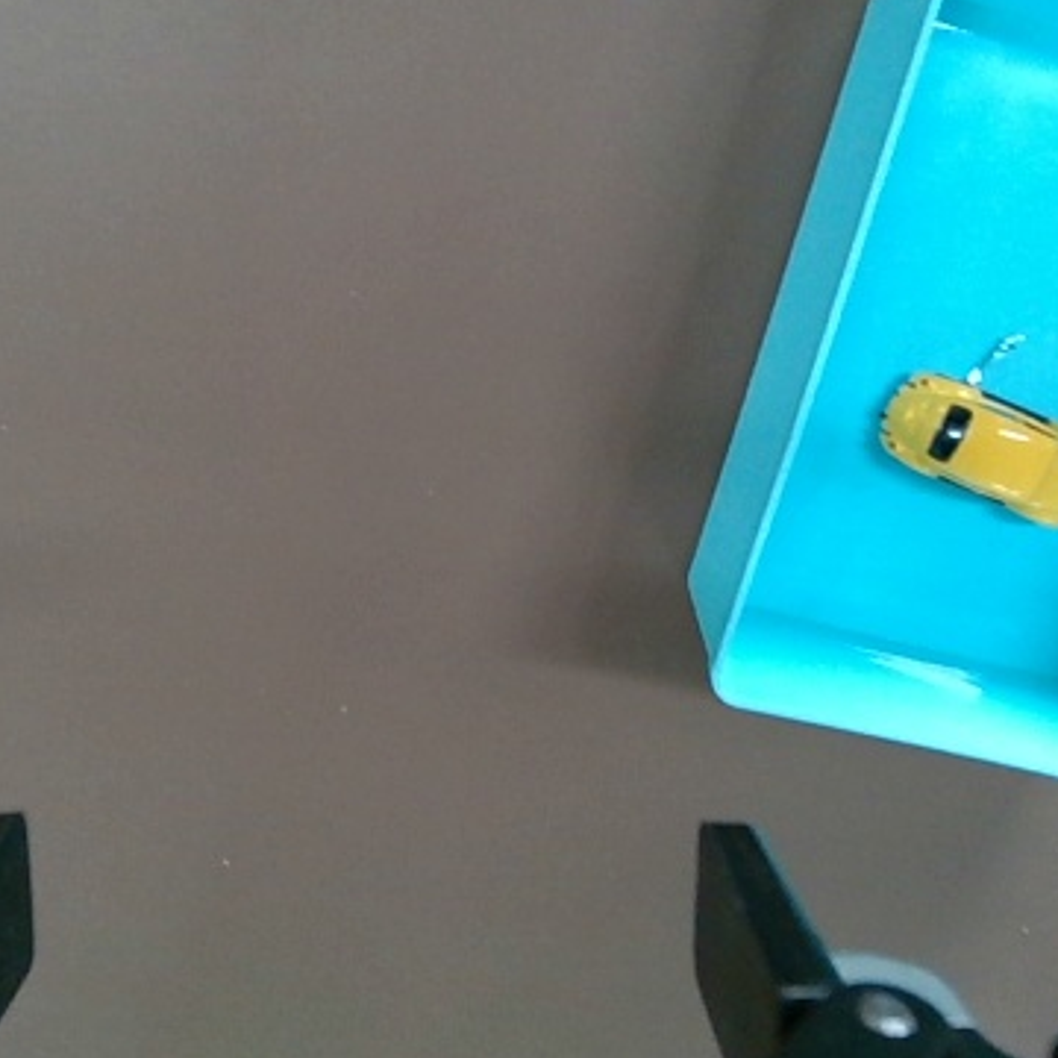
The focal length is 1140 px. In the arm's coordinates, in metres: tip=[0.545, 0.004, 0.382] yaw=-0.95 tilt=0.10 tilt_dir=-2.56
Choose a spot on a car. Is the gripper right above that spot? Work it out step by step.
Car: pixel (953, 430)
Spot straight below the gripper: (419, 386)
Error right in the picture ≈ 0.244 m
Error up in the picture ≈ -0.018 m
Picture right, in the arm's axes = (cos(yaw), sin(yaw)) = (cos(-0.95), sin(-0.95)) = (0.582, -0.813)
Picture up, in the arm's axes = (-sin(yaw), cos(yaw)) = (0.813, 0.582)
Move = error right · picture right + error up · picture up = 0.244 · (0.582, -0.813) + (-0.018) · (0.813, 0.582) = (0.127, -0.209) m
Goal = tip + move = (0.545, 0.004) + (0.127, -0.209) = (0.672, -0.205) m
Length of the move = √(0.127² + (-0.209)²) = 0.245 m
Lined up (within 0.02 m)? 0.245 ≥ 0.02, so no
